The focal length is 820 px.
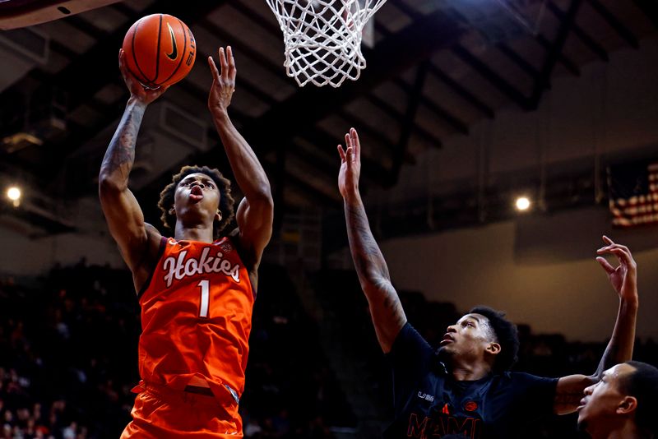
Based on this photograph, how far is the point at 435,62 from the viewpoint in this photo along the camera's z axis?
551 inches

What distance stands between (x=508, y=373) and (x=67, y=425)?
24.3 ft

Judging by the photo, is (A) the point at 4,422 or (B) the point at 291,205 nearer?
(A) the point at 4,422

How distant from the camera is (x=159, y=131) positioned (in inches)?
527

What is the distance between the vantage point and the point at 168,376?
2.89m

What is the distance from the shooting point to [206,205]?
3.37 meters

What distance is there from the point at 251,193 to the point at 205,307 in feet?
1.58

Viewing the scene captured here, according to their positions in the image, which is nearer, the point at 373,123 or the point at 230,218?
the point at 230,218

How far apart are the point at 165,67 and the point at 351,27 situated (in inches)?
65.6

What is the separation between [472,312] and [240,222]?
1017 millimetres

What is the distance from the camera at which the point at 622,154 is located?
13375 millimetres

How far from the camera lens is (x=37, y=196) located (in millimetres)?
13883

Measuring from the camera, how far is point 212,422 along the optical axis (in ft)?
9.45

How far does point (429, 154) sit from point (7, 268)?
8.02m

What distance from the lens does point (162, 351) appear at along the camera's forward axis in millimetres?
2947

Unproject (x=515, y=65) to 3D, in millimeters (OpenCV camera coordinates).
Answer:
(3217, -2663, 14211)

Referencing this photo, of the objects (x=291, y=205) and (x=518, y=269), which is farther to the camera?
(x=291, y=205)

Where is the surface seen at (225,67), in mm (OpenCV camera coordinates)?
(-409, -604, 3260)

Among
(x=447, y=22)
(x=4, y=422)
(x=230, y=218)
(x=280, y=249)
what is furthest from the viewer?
(x=280, y=249)

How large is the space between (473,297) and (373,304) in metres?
11.8

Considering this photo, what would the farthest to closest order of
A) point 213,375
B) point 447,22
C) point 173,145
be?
point 173,145
point 447,22
point 213,375

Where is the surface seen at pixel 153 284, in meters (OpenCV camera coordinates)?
(-0.66, 0.24, 3.11)

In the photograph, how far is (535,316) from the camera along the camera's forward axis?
1416 cm
